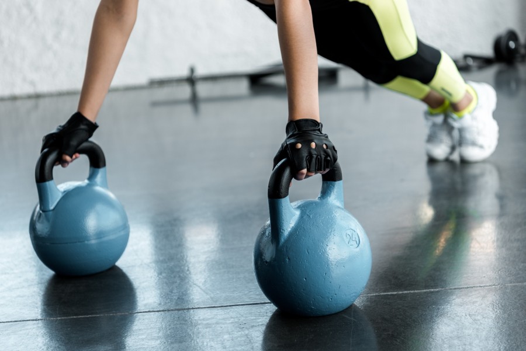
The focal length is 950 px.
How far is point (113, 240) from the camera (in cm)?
200.3
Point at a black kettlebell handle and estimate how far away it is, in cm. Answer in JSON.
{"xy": [287, 177], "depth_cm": 166.3}
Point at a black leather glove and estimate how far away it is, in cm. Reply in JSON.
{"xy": [306, 149], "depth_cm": 167.5}
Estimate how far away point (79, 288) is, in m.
1.945
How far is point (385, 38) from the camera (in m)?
2.483
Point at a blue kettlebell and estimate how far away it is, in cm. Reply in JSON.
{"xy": [311, 249], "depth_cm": 166.4}
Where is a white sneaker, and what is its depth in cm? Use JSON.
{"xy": [477, 126], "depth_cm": 276.1}
